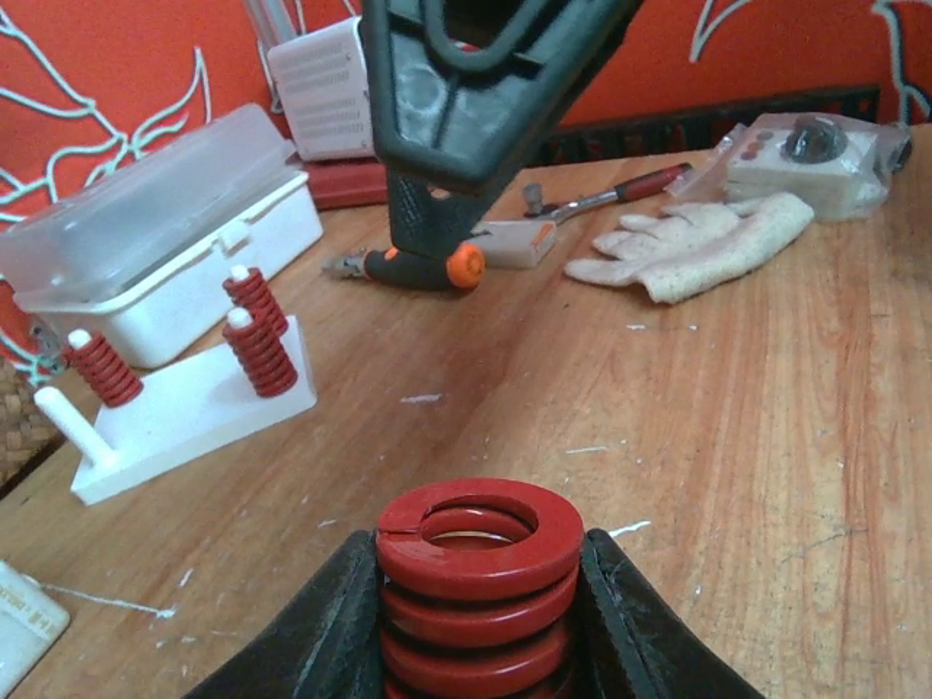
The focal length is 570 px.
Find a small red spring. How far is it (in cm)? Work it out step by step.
Position in the image: (259, 353)
Edges: (235, 309), (283, 392)
Span in pixels = √((283 - 235)² + (392 - 309)²) = 96 px
Real span ≈ 6.2 cm
Distance from the camera = focal length × real span / span in pixels = 570 × 6.2 / 96 = 36.8 cm
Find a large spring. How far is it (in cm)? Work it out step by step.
Position in the image: (513, 600)
Edges: (382, 589), (574, 589)
Span in pixels = 574 - 382 = 192 px
Real span ≈ 2.7 cm
Distance from the camera = focal length × real span / span in pixels = 570 × 2.7 / 192 = 8.0 cm
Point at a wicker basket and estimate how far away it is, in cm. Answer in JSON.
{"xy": [26, 433], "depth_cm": 39.4}
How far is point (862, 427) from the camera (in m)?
0.250
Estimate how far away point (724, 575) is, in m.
0.214
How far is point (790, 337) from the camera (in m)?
0.308
